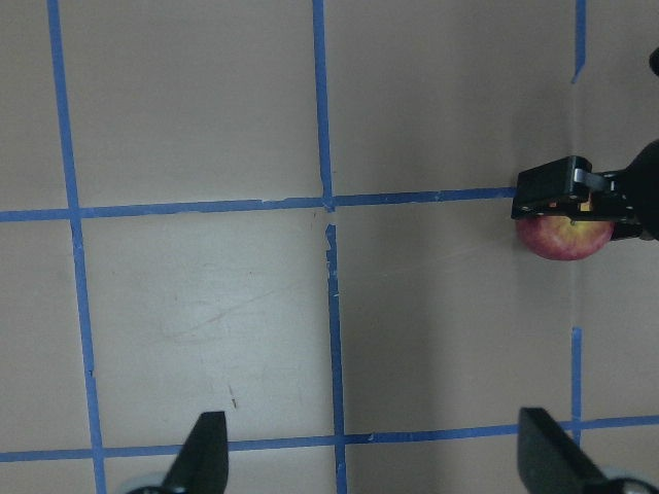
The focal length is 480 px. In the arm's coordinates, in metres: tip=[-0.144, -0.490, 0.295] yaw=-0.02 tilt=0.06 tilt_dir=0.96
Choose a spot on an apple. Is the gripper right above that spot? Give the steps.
Apple: at (554, 237)
Spot straight below the gripper: (337, 289)
Offset right in the image ≈ 0.182 m
Offset up in the image ≈ 0.049 m
Image right, in the arm's axes = (cos(yaw), sin(yaw)) = (cos(-0.02), sin(-0.02)) = (1.000, -0.020)
Image up, in the arm's axes = (-sin(yaw), cos(yaw)) = (0.020, 1.000)
Move = offset right · image right + offset up · image up = 0.182 · (1.000, -0.020) + 0.049 · (0.020, 1.000) = (0.183, 0.045) m
Goal = tip + move = (-0.144, -0.490) + (0.183, 0.045) = (0.039, -0.445) m
Length of the move = √(0.183² + 0.045²) = 0.188 m
Lined up (within 0.02 m)? 0.188 ≥ 0.02, so no
